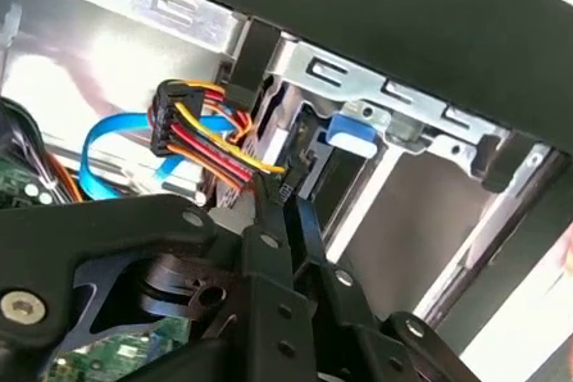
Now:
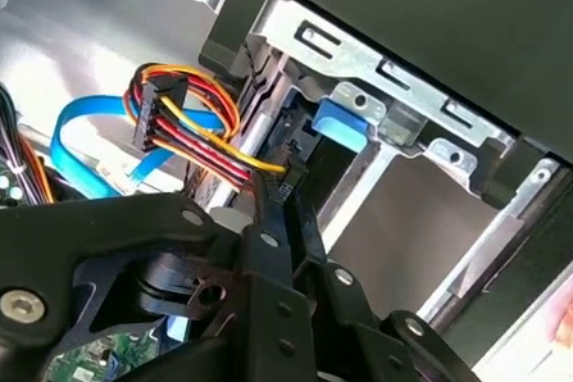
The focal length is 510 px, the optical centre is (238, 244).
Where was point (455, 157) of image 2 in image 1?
[456, 149]
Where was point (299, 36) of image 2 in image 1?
[310, 71]
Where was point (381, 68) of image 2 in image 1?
[385, 88]
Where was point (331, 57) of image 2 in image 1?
[340, 85]
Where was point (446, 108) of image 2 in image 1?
[446, 114]
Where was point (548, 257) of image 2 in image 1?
[544, 229]
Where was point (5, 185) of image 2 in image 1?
[34, 192]
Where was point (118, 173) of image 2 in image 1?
[141, 174]
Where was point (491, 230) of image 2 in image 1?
[493, 209]
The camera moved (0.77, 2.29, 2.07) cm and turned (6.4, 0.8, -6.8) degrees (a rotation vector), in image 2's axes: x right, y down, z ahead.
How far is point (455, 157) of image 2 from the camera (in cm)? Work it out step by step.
Same point in image 1: (456, 149)
Lens distortion: small
Without the rotation = (456, 149) rotated by (-6.4, -0.8, 6.8) degrees = (451, 233)
Disparity in y = 233 − 157 = 76 px
Pixels from centre = 233 − 244 = -11 px
Depth = (focal length × move down − pixels from centre × move ahead) ÷ disparity = (510 × 2.29 − (-11) × 2.07) ÷ 76 = (1167.9 − (-22.77)) ÷ 76 = 1190.67 ÷ 76 = 15.7 cm
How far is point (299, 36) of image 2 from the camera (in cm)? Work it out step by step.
Same point in image 1: (310, 71)
Lens distortion: small
Without the rotation = (310, 71) rotated by (-6.4, -0.8, 6.8) degrees = (317, 142)
Disparity in y = 142 − 36 = 106 px
Pixels from centre = 142 − 244 = -102 px
Depth = (focal length × move down − pixels from centre × move ahead) ÷ disparity = (510 × 2.29 − (-102) × 2.07) ÷ 106 = (1167.9 − (-211.14)) ÷ 106 = 1379.04 ÷ 106 = 13.0 cm
